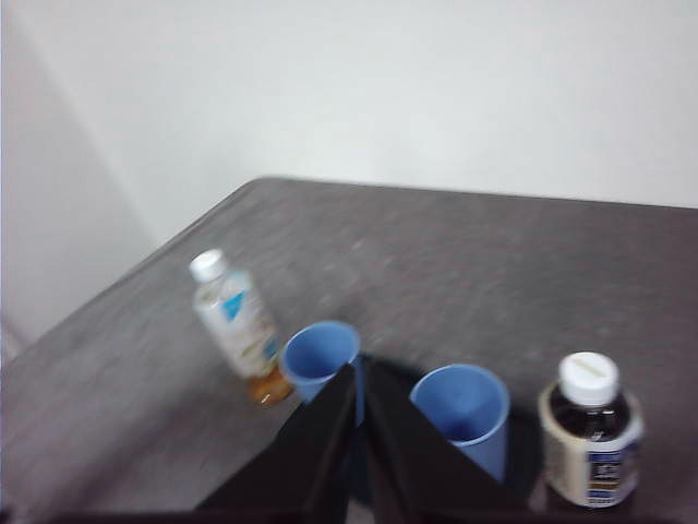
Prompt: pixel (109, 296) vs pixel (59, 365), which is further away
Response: pixel (109, 296)

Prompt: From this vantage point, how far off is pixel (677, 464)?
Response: about 44.4 cm

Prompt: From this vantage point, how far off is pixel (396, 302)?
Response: about 70.4 cm

